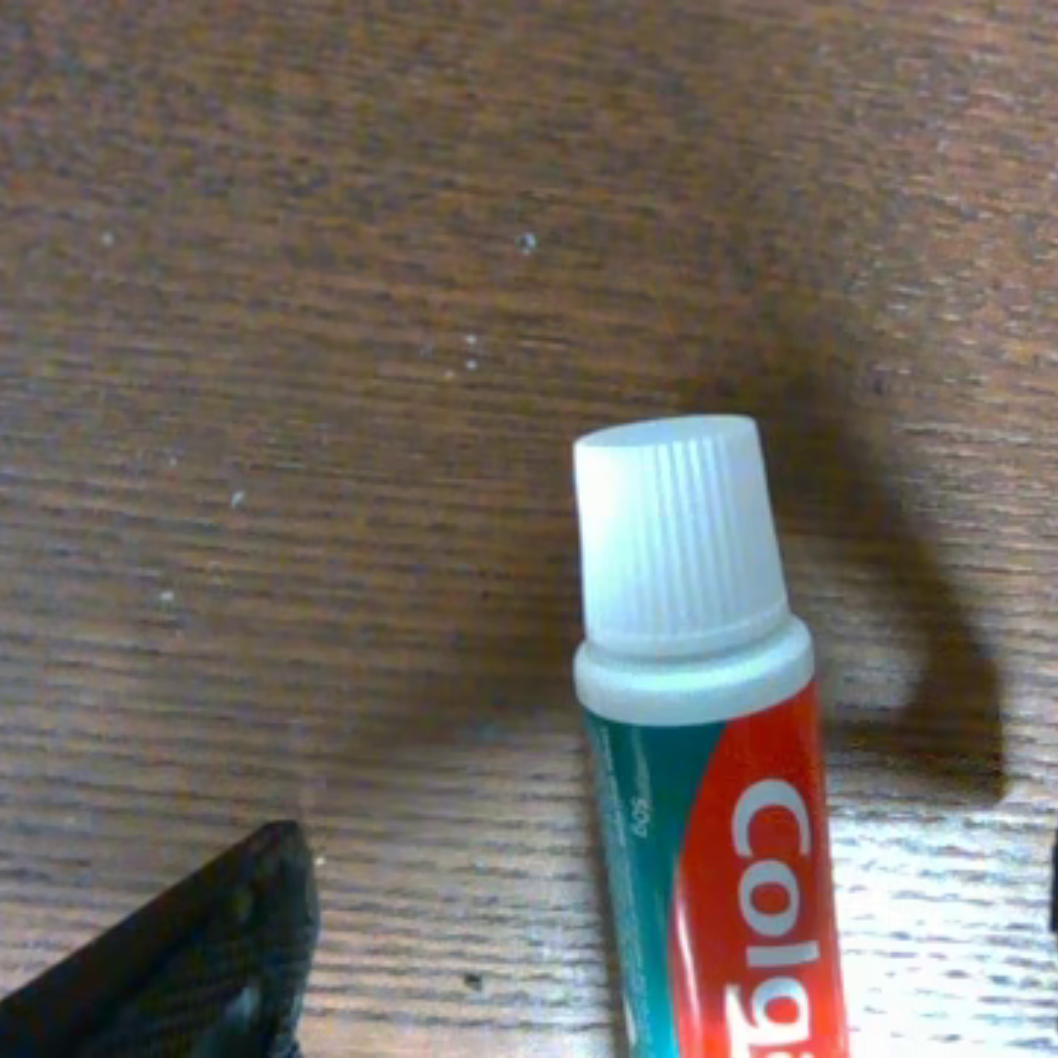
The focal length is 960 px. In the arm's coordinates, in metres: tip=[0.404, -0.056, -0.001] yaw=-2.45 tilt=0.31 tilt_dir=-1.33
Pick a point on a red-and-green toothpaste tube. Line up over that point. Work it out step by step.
Red-and-green toothpaste tube: pixel (697, 700)
Where the gripper would land: (644, 876)
Offset right in the image ≈ 0.002 m
Offset up in the image ≈ 0.023 m
Image right, in the arm's axes = (cos(yaw), sin(yaw)) = (cos(-2.45), sin(-2.45)) = (-0.770, -0.638)
Image up, in the arm's axes = (-sin(yaw), cos(yaw)) = (0.638, -0.770)
Move = offset right × image right + offset up × image up = 0.002 × (-0.770, -0.638) + 0.023 × (0.638, -0.770) = (0.013, -0.019) m
Goal = tip + move = (0.404, -0.056) + (0.013, -0.019) = (0.417, -0.075) m
Length of the move = √(0.013² + (-0.019)²) = 0.023 m
Lined up already (within 0.02 m)? 0.023 ≥ 0.02, so no
